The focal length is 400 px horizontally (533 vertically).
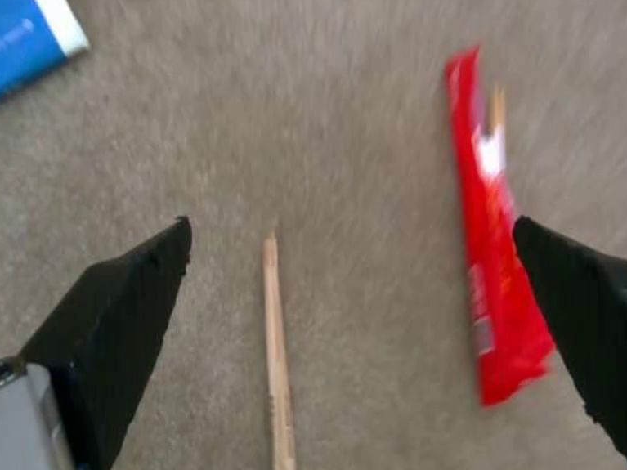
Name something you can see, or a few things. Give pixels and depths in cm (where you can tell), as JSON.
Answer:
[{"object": "thin wooden stick", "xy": [279, 367], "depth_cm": 34.6}, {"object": "flat glossy red wrapper", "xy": [494, 243]}]

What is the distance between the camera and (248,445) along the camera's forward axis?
346 mm

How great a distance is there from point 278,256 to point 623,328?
317 mm

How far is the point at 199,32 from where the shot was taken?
0.44 m

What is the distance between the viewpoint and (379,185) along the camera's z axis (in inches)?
15.54

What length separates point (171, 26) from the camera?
0.45 metres

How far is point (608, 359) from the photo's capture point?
86 millimetres

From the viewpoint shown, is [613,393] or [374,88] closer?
[613,393]

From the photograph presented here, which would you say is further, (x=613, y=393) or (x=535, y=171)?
(x=535, y=171)

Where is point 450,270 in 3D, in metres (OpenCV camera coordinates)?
(0.130, 0.025, 0.374)

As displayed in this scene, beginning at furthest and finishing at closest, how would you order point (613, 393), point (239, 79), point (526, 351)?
point (239, 79) → point (526, 351) → point (613, 393)

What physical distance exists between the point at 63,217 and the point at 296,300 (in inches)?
9.49

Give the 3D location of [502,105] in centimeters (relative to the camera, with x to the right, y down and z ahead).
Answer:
(19.9, -10.3, 41.1)

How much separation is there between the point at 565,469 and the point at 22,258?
520mm

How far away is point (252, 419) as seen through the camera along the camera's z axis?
350 millimetres

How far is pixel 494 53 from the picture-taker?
426 mm

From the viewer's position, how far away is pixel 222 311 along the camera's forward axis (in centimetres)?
37.2

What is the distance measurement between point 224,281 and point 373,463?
18.3cm
